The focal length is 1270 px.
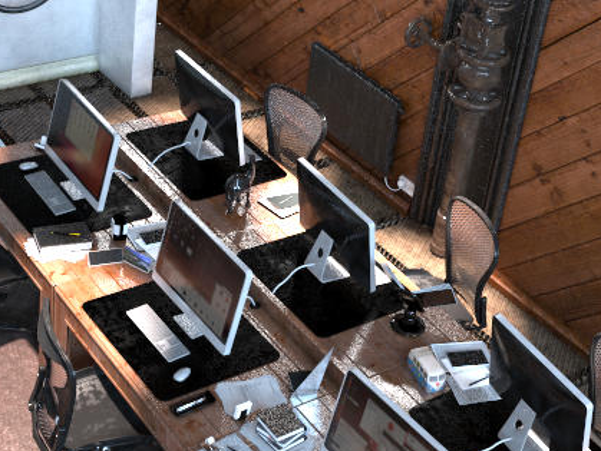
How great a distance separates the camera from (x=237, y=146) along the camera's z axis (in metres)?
7.75

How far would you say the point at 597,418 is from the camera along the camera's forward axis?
671 centimetres

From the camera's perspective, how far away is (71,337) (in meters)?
6.88

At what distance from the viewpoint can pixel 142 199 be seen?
7581 mm

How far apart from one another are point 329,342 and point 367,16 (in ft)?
10.1

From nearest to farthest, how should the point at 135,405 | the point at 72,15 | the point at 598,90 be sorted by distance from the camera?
the point at 135,405, the point at 598,90, the point at 72,15

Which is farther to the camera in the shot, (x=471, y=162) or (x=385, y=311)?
(x=471, y=162)

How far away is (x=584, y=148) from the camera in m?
7.54

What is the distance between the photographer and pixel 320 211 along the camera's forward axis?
6976mm

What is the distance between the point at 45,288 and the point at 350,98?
10.0 ft

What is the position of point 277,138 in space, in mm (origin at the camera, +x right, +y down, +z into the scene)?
(-148, -577, 8424)

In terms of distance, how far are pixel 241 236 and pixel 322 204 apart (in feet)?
2.12

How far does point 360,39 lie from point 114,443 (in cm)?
388

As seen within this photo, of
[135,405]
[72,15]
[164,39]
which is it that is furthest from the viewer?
[164,39]

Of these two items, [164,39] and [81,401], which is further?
[164,39]

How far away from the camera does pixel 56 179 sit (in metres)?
7.65

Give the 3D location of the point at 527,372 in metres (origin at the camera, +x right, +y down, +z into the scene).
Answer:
(1.06, 0.69, 5.92)

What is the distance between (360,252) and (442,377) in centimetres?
82

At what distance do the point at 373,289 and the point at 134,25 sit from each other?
12.3 ft

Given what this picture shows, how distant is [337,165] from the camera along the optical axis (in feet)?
31.4

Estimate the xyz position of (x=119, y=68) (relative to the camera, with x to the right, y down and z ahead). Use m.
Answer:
(-1.40, -1.23, 10.07)

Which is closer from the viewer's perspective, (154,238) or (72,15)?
(154,238)

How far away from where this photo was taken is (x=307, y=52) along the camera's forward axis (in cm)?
963
